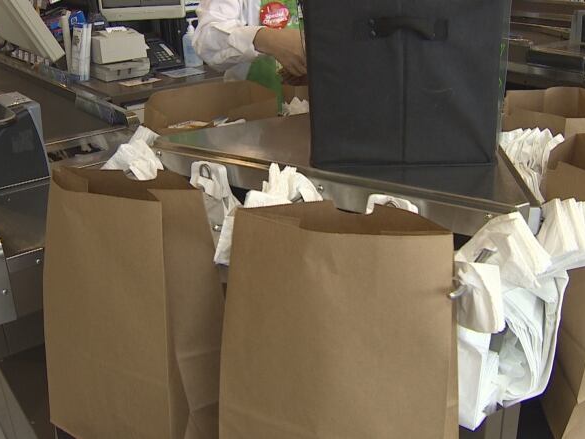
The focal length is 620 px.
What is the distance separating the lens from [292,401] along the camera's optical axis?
0.79 m

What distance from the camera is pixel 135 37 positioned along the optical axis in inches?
132

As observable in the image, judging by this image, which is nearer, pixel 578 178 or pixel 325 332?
pixel 325 332

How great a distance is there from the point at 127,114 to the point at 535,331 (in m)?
1.38

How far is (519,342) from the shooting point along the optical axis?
930mm

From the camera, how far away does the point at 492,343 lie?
91cm

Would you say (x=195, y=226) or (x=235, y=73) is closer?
(x=195, y=226)

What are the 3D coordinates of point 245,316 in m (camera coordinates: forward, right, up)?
(0.82, -0.06, -0.13)

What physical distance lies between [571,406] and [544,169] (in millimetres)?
410

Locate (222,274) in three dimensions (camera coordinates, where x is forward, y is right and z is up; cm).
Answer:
(101, -11, -9)

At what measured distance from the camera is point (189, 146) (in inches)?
49.6

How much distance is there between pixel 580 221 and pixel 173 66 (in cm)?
313

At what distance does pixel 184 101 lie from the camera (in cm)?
167

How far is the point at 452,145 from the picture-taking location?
3.34 ft

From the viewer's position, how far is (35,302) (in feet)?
4.20

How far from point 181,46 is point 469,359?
11.0ft

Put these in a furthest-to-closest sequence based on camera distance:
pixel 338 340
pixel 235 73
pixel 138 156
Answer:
pixel 235 73 > pixel 138 156 > pixel 338 340

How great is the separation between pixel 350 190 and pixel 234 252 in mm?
289

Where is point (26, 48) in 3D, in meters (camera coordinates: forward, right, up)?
(2.31, -0.96, 0.62)

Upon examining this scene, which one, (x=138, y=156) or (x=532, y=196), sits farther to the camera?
(x=138, y=156)

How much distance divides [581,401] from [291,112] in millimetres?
991

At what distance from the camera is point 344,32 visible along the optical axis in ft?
3.15

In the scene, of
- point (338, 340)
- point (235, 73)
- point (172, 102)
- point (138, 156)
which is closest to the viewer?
point (338, 340)
